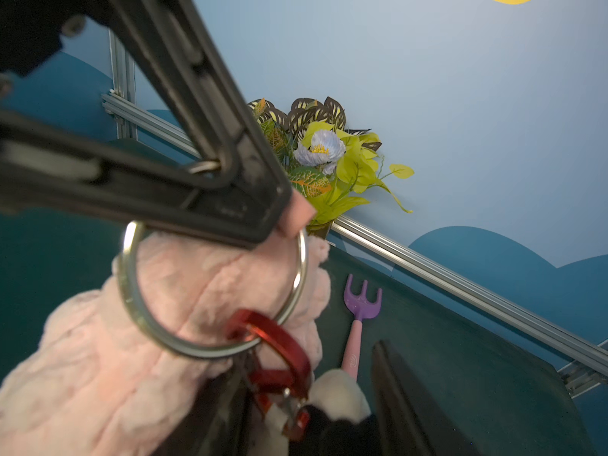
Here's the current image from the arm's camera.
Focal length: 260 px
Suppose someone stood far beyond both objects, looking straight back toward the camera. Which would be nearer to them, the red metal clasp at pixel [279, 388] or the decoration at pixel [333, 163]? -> the decoration
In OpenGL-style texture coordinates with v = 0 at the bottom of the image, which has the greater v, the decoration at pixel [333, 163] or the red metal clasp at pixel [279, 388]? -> the decoration
